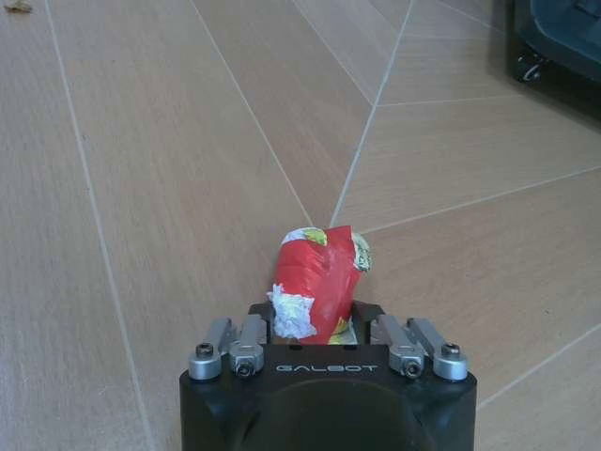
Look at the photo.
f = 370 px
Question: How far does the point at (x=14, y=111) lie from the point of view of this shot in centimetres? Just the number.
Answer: 26.7

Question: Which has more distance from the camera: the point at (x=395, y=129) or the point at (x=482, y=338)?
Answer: point at (x=395, y=129)

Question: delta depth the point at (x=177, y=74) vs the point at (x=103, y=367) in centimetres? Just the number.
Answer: 14.6

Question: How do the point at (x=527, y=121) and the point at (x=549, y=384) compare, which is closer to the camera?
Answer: point at (x=549, y=384)

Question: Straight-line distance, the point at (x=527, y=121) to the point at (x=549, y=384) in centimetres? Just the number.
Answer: 36.4

